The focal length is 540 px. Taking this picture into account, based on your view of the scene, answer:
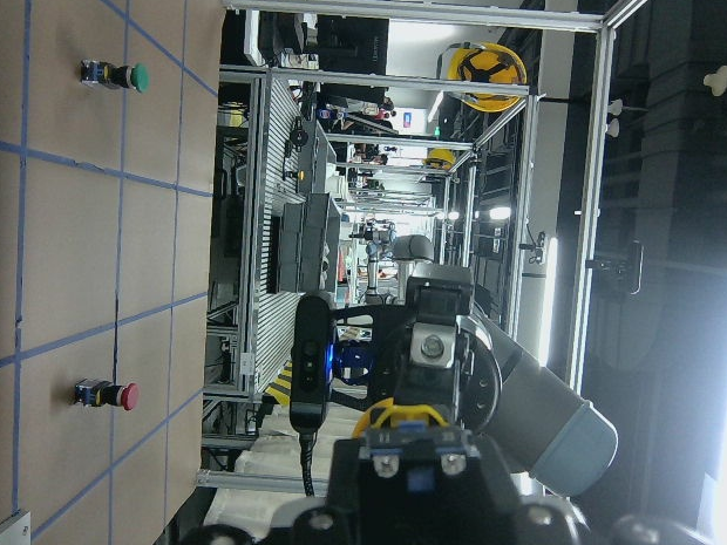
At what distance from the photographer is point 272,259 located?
1844 mm

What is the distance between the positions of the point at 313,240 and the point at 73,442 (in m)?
1.248

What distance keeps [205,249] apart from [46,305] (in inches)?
24.38

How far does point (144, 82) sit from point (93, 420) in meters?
0.516

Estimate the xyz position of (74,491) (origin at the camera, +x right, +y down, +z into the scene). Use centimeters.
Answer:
(-42.2, 32.1, 79.7)

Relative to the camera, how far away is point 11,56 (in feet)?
1.939

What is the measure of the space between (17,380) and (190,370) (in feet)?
2.072

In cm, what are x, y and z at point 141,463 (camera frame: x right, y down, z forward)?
(-42.0, 36.1, 103.0)

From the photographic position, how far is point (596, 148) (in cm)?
125.9

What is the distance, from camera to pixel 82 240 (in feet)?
2.516

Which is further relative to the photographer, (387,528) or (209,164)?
(209,164)

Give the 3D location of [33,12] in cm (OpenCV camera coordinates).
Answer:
(-37.6, -29.7, 61.9)

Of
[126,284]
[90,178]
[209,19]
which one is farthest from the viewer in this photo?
[209,19]

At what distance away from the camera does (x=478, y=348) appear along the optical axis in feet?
0.994

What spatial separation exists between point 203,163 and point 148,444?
0.613 metres

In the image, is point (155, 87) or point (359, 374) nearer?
point (359, 374)

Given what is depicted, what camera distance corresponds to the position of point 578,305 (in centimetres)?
133.1

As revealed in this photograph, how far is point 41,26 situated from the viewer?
635 millimetres

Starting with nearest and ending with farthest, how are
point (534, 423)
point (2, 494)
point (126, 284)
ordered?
1. point (534, 423)
2. point (2, 494)
3. point (126, 284)

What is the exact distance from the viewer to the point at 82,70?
72.8 centimetres

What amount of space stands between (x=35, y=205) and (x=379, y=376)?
55.5 centimetres

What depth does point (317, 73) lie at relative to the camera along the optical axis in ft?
5.356

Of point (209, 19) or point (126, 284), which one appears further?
point (209, 19)
